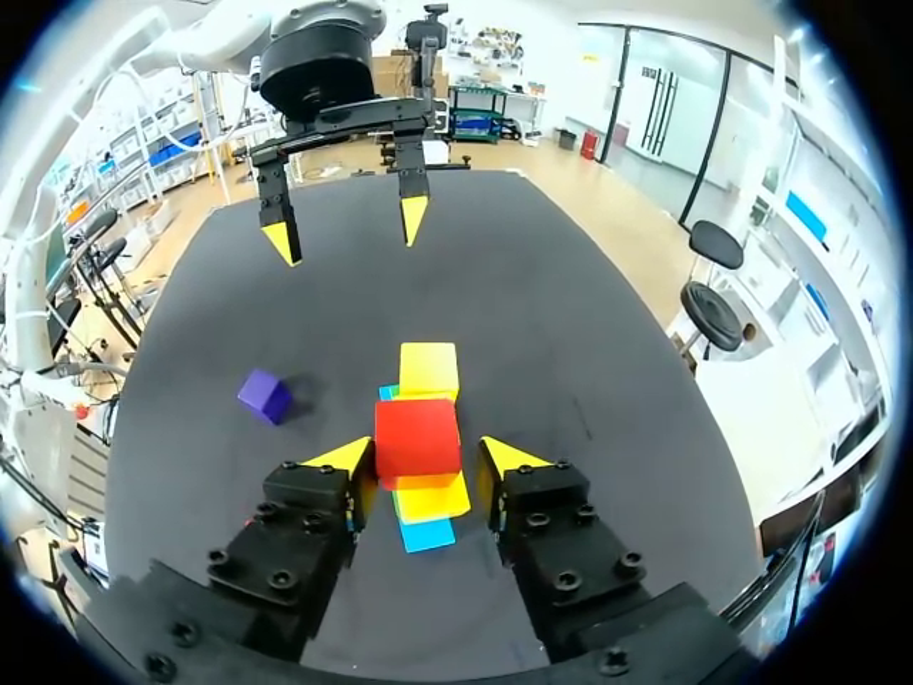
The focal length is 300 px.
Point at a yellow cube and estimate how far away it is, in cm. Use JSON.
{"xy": [430, 371], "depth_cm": 15.4}
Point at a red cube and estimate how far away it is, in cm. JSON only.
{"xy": [417, 431], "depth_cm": 10.0}
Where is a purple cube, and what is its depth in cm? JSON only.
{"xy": [267, 398], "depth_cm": 20.0}
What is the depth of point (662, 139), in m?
2.355
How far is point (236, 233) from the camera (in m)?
0.403
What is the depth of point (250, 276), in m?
0.333
